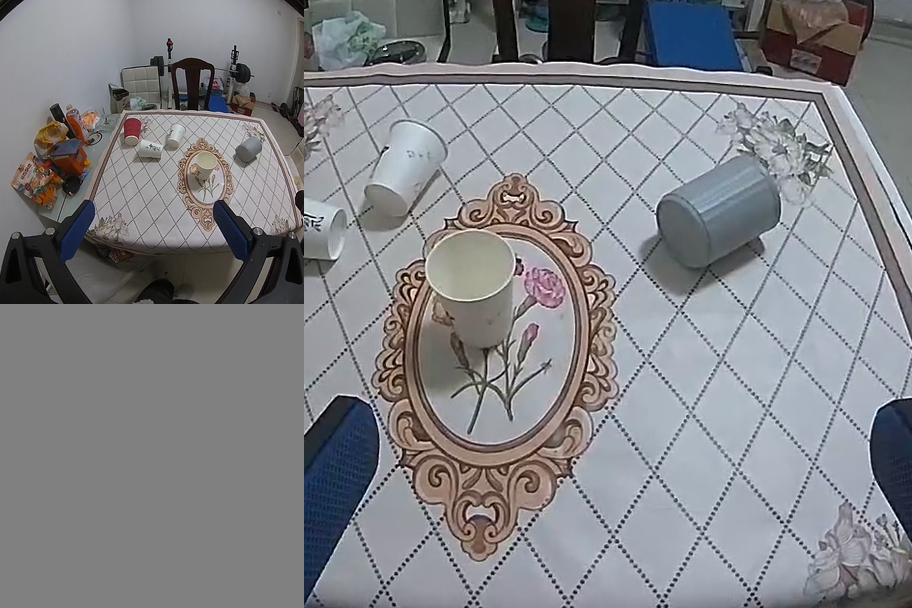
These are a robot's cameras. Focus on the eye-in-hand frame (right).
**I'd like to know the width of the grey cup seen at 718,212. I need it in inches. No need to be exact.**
about 3 inches

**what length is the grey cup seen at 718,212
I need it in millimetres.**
about 126 millimetres

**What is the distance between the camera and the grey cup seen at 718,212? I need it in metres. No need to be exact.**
about 0.54 metres

